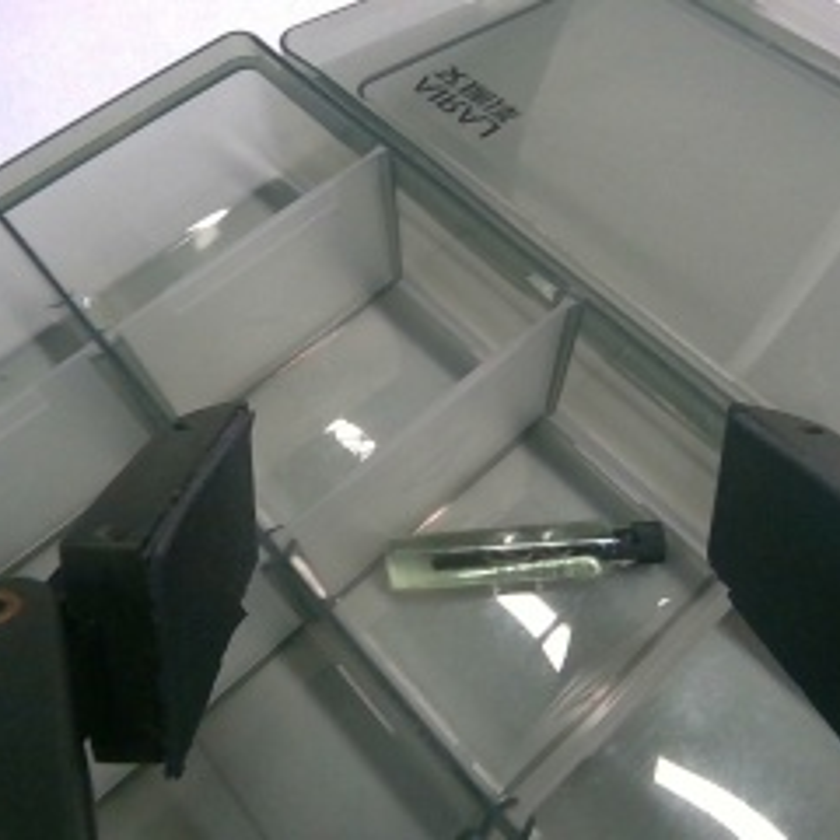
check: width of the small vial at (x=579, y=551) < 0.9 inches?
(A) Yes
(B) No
(A)
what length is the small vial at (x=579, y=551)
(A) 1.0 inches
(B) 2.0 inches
(B)
